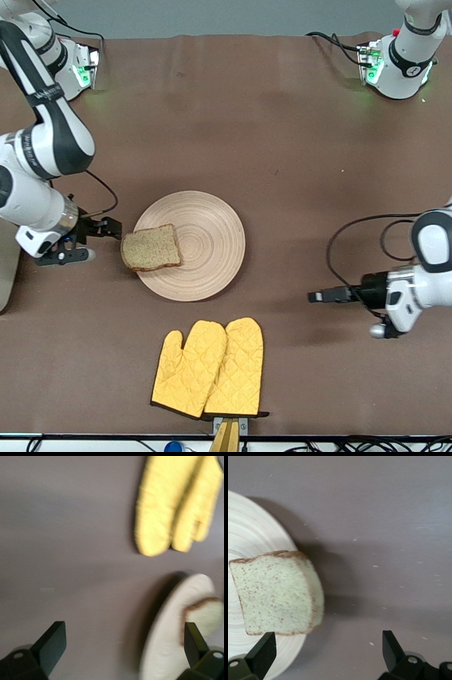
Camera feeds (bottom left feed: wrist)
Which way must you shift to be aligned with the plate near x=170, y=649: left or right?
a. left
b. right
=> b
Is the gripper going to be short of the plate near x=170, y=649 even after moving 78 cm in the direction it points?
a. Yes
b. No
=> b
In the eye-in-hand camera, how far vertically is the plate near x=170, y=649 from the gripper's approach line?
a. down 19 cm
b. up 19 cm
=> a
